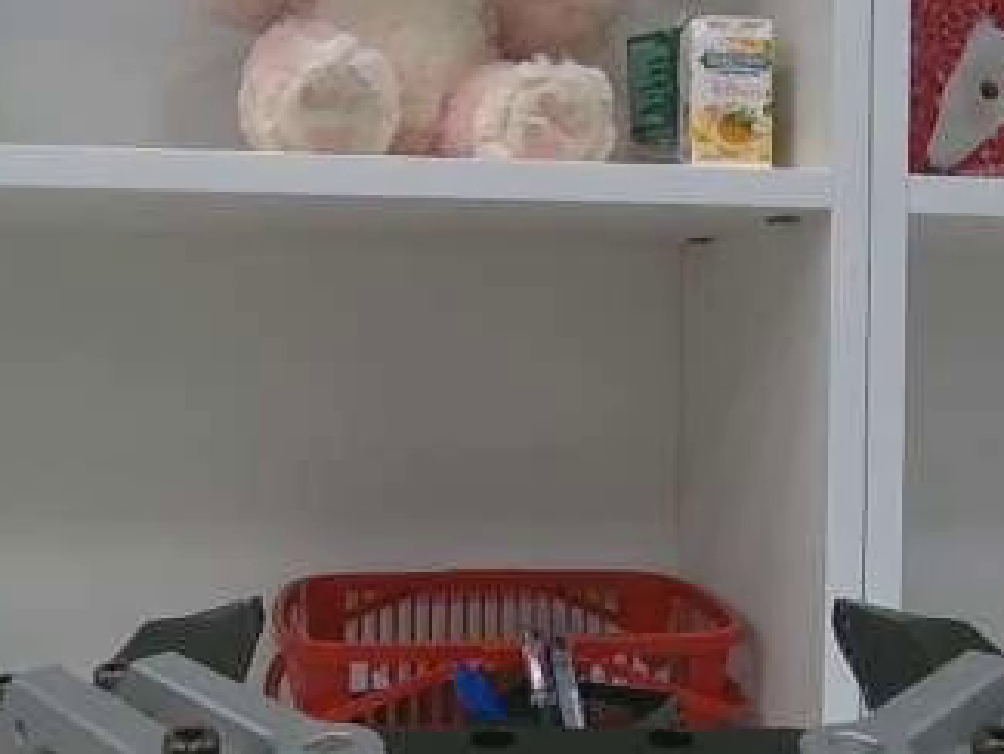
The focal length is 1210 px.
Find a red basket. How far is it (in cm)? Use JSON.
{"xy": [359, 616], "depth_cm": 73.9}
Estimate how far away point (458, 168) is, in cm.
52.2
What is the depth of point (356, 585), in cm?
73.8
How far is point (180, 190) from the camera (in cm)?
50.8
